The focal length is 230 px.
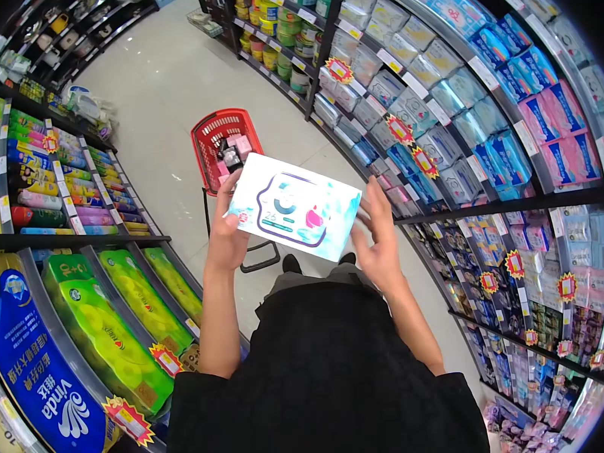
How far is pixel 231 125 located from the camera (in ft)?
3.970

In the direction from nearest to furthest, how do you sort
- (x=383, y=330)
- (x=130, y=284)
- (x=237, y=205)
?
(x=237, y=205) < (x=383, y=330) < (x=130, y=284)

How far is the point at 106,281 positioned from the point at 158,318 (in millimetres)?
278

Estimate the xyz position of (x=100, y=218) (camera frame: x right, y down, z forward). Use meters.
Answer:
(-0.943, -0.058, 0.791)

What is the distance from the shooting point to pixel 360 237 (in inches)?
13.08

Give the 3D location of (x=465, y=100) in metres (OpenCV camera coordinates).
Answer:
(0.491, -0.381, 0.490)

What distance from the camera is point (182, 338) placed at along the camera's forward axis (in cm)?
80.0

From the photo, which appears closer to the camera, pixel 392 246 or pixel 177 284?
pixel 392 246

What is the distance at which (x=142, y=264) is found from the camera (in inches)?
36.75

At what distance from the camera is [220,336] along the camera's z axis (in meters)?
0.334

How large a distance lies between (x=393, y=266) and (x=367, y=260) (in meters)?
0.042

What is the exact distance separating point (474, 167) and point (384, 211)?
1.901ft

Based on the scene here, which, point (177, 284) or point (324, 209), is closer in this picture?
point (324, 209)

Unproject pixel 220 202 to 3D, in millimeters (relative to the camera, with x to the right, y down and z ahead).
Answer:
(-121, -37, 333)

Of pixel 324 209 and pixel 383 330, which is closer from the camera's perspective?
pixel 324 209

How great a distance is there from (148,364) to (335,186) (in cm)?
74.4

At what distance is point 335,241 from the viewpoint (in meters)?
0.298

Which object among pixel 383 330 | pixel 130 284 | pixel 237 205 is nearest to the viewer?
pixel 237 205

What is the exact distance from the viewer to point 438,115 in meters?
0.609

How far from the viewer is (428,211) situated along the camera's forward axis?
1073 mm

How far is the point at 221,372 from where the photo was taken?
0.313m

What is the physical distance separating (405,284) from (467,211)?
2.328ft

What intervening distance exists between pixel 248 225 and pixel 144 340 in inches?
25.53
